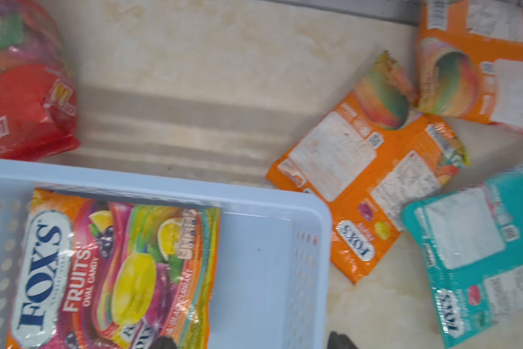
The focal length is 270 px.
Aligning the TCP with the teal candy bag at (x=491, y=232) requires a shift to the right.
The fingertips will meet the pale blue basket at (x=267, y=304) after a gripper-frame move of 1.2 cm right, 11.8 cm down and 11.9 cm forward.
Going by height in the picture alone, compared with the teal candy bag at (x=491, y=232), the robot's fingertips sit lower.
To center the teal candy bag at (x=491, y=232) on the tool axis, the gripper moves 21.8 cm right and 5.7 cm down.
